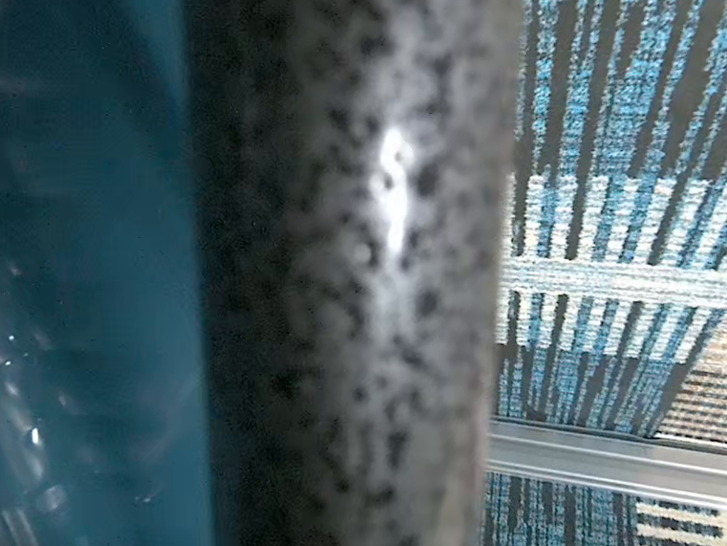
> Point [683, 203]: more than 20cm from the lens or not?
Yes
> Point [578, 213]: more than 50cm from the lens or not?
No
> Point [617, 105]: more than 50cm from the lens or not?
No
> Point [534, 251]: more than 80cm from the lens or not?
No
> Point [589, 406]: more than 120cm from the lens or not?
No
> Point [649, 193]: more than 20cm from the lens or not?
Yes
